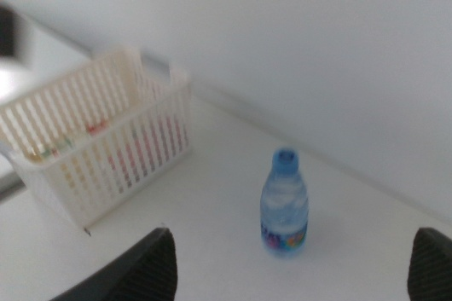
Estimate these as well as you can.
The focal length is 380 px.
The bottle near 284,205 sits 14 inches from the gripper's fingertips.
